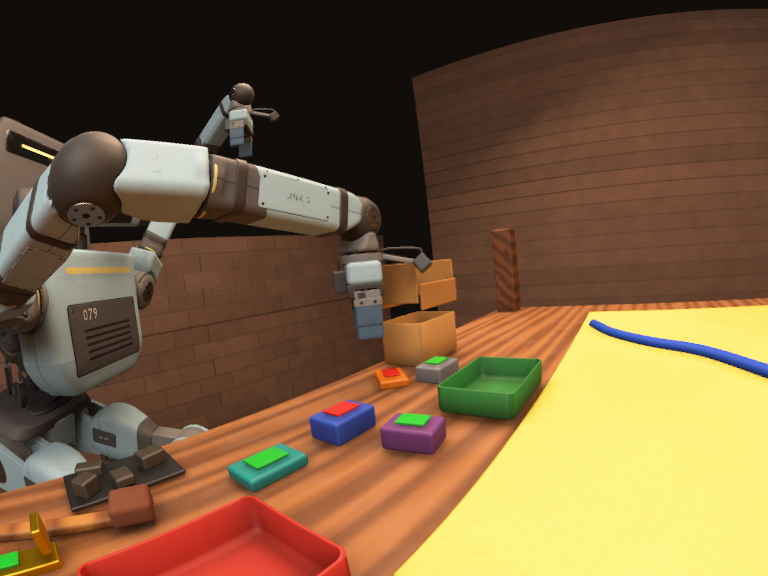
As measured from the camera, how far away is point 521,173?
2.52 metres

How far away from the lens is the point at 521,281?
8.620 ft

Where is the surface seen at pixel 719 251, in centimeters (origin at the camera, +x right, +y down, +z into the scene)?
(220.9, -24.0, 170.4)

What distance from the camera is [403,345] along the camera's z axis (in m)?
0.65

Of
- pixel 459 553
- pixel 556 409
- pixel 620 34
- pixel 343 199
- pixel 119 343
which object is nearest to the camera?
pixel 459 553

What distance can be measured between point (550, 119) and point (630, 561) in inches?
110.54

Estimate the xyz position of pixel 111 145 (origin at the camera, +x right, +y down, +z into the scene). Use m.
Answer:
(-0.272, -0.142, 0.278)

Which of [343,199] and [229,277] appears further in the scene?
[229,277]

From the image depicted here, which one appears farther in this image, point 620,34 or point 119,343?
point 620,34

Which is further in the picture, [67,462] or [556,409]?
[67,462]

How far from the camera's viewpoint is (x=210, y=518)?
0.19m

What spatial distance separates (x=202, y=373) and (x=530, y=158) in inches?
105.90

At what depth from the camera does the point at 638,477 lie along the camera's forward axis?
211 millimetres

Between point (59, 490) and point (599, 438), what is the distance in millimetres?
540

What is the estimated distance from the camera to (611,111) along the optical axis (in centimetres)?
203.5

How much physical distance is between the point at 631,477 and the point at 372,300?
1.331 ft

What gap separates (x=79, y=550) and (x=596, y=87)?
120.71 inches

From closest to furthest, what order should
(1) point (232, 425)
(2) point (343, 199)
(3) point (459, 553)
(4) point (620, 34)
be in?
1. (3) point (459, 553)
2. (1) point (232, 425)
3. (2) point (343, 199)
4. (4) point (620, 34)

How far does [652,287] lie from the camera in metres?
2.03

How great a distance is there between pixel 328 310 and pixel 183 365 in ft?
4.19

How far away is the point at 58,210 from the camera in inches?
10.37

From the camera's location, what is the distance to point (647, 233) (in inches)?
79.49

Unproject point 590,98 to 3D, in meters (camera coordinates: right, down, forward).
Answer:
(1.480, -1.358, 2.108)
